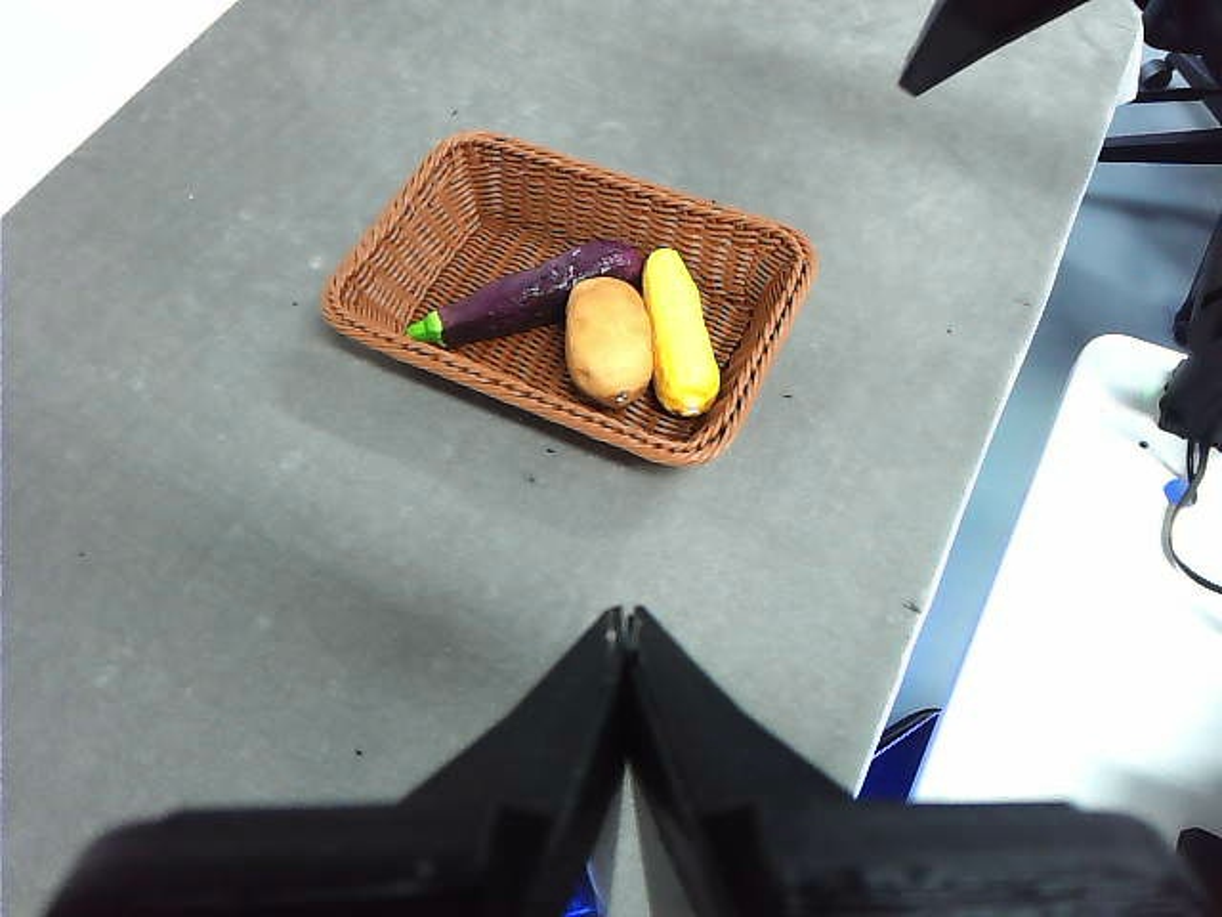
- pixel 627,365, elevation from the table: 58 millimetres
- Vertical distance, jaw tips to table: 371 millimetres
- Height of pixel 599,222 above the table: 33 millimetres
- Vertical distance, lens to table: 500 millimetres
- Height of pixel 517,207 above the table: 23 millimetres
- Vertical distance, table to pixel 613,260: 50 millimetres
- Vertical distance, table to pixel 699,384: 45 millimetres
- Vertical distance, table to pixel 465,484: 0 millimetres
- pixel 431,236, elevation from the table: 34 millimetres
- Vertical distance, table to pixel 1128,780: 0 millimetres
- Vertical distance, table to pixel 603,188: 61 millimetres
